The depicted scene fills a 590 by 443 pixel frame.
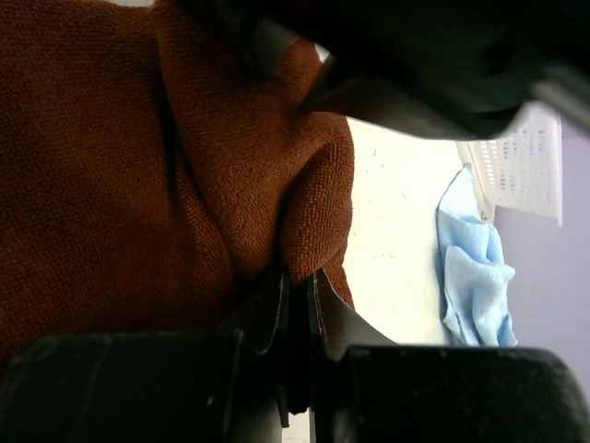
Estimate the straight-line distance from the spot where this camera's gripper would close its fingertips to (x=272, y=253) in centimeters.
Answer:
1.8

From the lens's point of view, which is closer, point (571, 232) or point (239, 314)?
point (239, 314)

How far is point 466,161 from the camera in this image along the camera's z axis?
50.1cm

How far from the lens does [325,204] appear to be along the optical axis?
131 mm

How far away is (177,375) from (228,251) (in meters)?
0.10

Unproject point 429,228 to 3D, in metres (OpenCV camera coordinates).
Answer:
(0.129, 0.001, 0.368)

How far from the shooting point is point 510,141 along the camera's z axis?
461 mm

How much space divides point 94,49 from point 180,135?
3.3cm

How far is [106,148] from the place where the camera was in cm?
10.6

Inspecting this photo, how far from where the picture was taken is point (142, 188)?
0.11m

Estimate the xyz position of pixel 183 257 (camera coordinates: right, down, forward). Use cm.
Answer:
(-4.1, 1.1, 12.5)

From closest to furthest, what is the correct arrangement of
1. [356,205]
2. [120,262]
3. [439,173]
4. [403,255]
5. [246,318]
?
[246,318] < [120,262] < [356,205] < [403,255] < [439,173]

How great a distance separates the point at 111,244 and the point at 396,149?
0.813 ft

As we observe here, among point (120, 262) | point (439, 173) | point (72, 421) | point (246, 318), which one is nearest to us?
point (72, 421)

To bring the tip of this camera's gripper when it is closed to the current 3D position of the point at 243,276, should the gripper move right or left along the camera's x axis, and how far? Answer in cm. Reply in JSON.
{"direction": "left", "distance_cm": 2.1}

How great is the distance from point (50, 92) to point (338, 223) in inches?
3.81

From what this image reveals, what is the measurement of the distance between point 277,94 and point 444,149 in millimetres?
339

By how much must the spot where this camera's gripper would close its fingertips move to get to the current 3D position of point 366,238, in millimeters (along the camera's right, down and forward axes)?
(46, -10, 106)

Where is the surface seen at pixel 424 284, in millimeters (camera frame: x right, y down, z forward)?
(119, 56, 351)

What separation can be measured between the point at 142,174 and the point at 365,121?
0.236 feet

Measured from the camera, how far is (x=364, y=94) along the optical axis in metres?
0.07

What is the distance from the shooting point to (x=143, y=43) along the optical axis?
11.8cm

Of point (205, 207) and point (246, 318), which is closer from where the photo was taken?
point (246, 318)

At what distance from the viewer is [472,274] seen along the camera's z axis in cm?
36.2

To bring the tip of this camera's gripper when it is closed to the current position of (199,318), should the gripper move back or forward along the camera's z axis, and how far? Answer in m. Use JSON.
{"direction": "back", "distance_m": 0.021}

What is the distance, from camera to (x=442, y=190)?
1.347 ft
